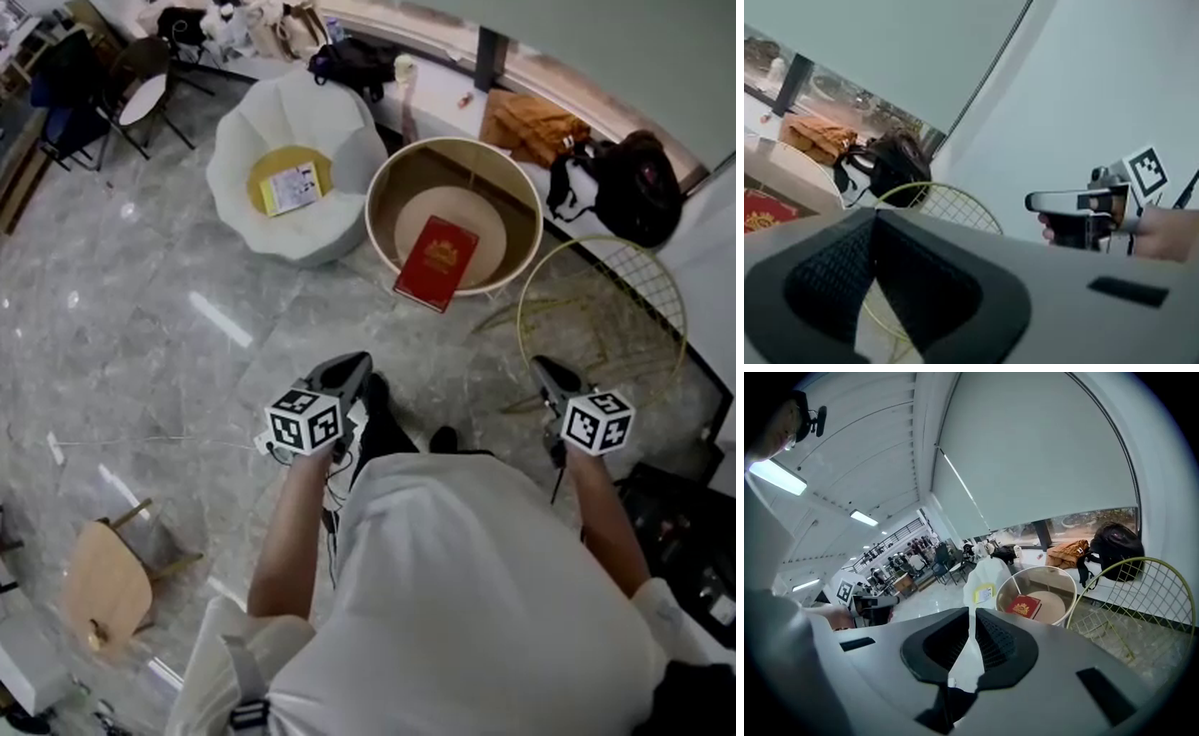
If I'm looking through this camera, how far away is the spot at [917, 83] (metres)?
Approximately 1.116 meters
Does the spot at [1057, 38] lie beyond 0.6 meters of the camera? Write 1 for yes and 0 for no.
1
How far is the book at [755, 213] from where the picture was taken (metres)?
Approximately 0.500 meters
Need depth of the spot at [822, 193] from the camera. (Unit: metres)
Approximately 0.933 meters
The spot at [1017, 113] vs the spot at [822, 99], which is nearer the lens?
The spot at [1017, 113]
The book at [755, 213] is how far from the spot at [917, 83] (metres)?
Approximately 0.920 meters
